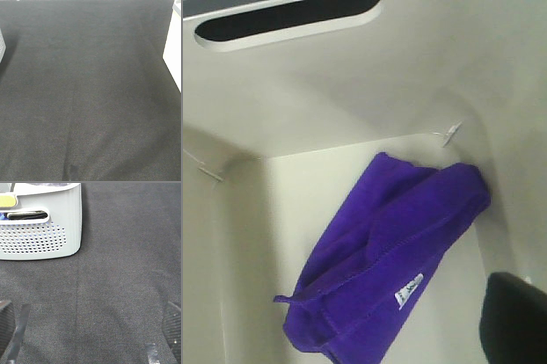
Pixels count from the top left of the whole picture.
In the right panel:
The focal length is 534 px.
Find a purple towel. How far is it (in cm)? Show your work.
Pixel: (385, 264)
Edges: (332, 220), (426, 285)
Apparent size = √((426 - 332)² + (285 - 220)²) = 114 px
Real size ≈ 7.7 cm
Depth = focal length × real size / apparent size = 534 × 7.7 / 114 = 36.1 cm
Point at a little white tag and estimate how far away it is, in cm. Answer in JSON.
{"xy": [407, 295], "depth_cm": 35.7}
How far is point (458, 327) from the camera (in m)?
0.365
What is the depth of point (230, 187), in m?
0.390
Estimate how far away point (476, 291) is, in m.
0.367
